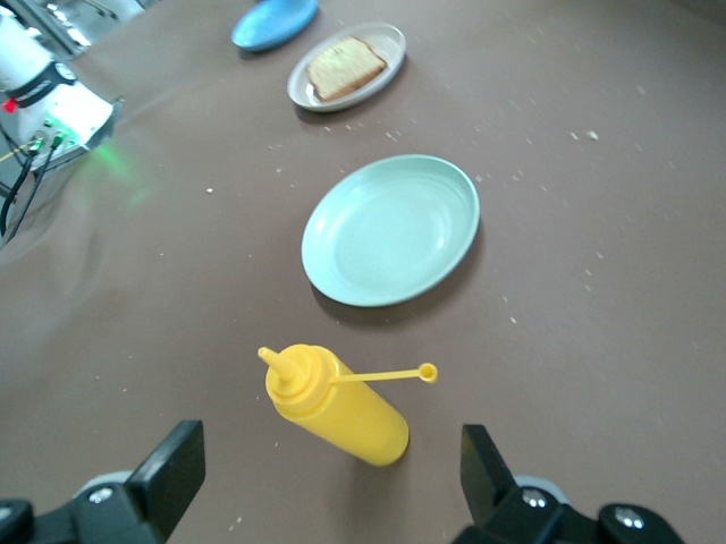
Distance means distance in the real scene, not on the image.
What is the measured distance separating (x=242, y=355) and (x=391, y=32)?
549 mm

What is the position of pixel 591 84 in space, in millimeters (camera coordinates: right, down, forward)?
(258, -218, 499)

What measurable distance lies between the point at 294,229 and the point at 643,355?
0.396m

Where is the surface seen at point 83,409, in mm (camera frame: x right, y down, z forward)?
(-341, 164, 524)

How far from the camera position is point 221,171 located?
0.701 meters

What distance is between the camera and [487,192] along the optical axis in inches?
18.57

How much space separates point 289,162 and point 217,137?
8.35 inches

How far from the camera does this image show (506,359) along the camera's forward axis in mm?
366

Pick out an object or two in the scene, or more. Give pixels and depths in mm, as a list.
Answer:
- mustard bottle (337, 404): 258 mm

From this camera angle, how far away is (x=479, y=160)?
50.1 centimetres

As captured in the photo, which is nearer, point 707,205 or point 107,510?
point 107,510

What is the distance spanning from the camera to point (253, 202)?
2.043ft

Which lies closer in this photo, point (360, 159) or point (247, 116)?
point (360, 159)

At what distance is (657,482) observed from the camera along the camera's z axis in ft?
0.933

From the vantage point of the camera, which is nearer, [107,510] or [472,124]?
[107,510]

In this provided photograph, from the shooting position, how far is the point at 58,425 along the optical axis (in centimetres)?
52.6

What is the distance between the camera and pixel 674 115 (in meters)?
0.434

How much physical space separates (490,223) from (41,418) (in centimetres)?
59.1
